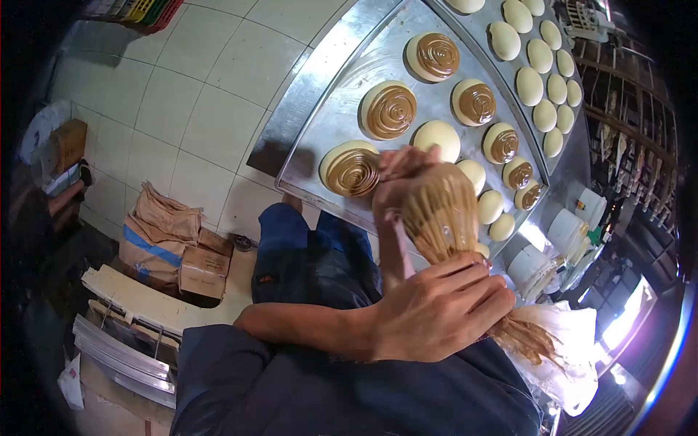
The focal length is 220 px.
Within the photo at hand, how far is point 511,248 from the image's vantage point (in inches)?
28.74

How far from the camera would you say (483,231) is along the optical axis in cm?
59.8

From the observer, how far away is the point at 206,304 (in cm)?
78.3

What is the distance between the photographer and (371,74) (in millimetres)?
305

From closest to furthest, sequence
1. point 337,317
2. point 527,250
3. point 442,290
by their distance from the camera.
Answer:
point 442,290
point 337,317
point 527,250

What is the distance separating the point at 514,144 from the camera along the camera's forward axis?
1.221 feet

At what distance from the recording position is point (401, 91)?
287 millimetres

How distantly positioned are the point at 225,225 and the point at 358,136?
1143 mm

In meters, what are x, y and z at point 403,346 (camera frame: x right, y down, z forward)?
(0.041, 0.096, 0.153)

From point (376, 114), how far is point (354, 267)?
0.35 m

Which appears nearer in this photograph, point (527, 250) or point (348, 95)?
point (348, 95)

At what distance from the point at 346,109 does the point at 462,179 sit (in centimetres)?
23.2

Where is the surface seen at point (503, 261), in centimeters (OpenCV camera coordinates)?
(61.9, 15.1, 74.7)

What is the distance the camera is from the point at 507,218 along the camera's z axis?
1.725 feet

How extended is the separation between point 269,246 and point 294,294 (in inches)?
6.73

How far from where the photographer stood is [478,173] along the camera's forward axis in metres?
0.42

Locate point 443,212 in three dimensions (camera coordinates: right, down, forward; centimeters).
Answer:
(7.9, -1.0, 18.3)

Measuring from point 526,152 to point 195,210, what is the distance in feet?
4.68

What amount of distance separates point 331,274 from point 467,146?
1.338ft

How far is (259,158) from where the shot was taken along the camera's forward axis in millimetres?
344

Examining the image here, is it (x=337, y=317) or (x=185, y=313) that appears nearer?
(x=337, y=317)

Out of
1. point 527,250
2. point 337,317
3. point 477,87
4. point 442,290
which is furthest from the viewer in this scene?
point 527,250

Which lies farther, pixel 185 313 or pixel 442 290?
pixel 185 313
